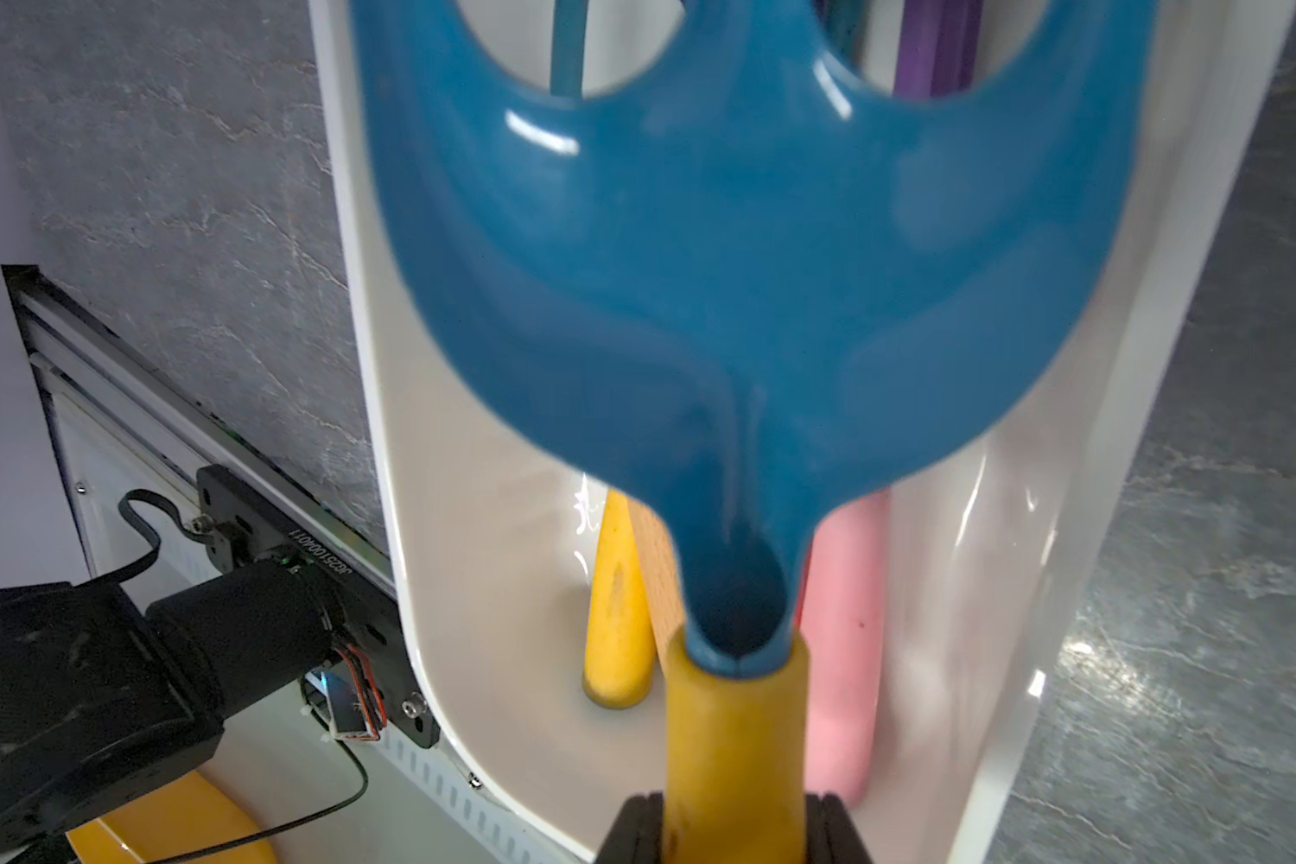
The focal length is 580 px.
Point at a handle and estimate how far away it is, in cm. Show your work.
Position in the image: (733, 808)
Edges: (663, 833), (806, 834)
Size in pixels = √((806 - 663)² + (834 - 833)²) = 143 px
Actual size ≈ 1.8 cm
Depth = focal length × actual size / size in pixels = 580 × 1.8 / 143 = 7.3 cm
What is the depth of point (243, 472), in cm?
32.5
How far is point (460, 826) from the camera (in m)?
0.341
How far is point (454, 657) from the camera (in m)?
0.183
